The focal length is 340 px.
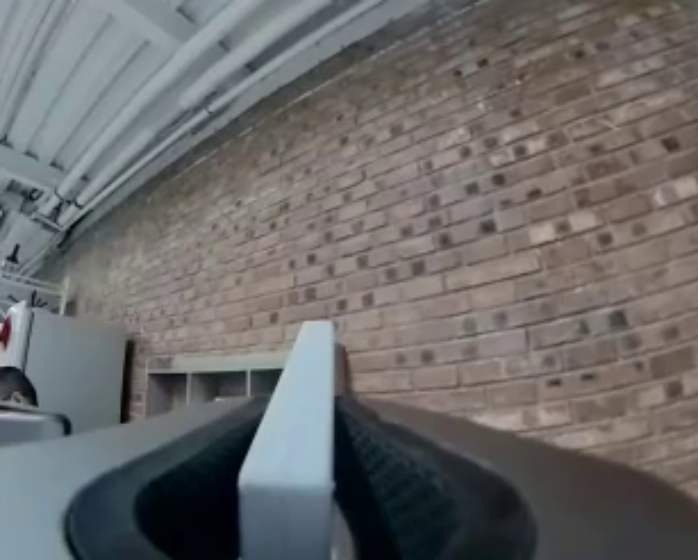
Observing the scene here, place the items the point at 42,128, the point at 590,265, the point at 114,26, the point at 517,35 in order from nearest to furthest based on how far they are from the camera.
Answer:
the point at 590,265 → the point at 517,35 → the point at 114,26 → the point at 42,128

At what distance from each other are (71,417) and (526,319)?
1.81 metres

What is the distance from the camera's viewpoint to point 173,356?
145.4 cm

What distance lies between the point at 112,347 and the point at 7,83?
193.8 cm

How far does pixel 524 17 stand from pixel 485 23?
0.14 meters

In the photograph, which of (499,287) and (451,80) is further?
(451,80)

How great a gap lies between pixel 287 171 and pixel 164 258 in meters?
0.89

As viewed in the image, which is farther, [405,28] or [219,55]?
[219,55]

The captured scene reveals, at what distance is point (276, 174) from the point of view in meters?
1.36

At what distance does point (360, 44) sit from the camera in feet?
4.22

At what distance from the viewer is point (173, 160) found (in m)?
1.93

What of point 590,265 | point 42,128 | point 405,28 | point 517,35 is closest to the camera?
point 590,265

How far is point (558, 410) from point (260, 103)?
171.9 cm

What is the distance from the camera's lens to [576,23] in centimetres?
81.9

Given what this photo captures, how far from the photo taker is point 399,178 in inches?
41.48

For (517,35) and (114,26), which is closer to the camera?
(517,35)

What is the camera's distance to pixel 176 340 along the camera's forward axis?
1472 millimetres

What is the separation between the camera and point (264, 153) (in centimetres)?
144.1

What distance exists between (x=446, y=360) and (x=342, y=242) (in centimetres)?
48.5

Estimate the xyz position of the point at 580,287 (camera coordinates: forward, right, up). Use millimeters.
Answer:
(743, 537, -31)

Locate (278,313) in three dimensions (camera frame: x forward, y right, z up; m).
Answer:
(1.187, -0.242, -0.118)

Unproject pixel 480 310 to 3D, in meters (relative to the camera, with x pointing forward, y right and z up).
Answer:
(0.854, 0.328, -0.080)

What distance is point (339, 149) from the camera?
3.956ft
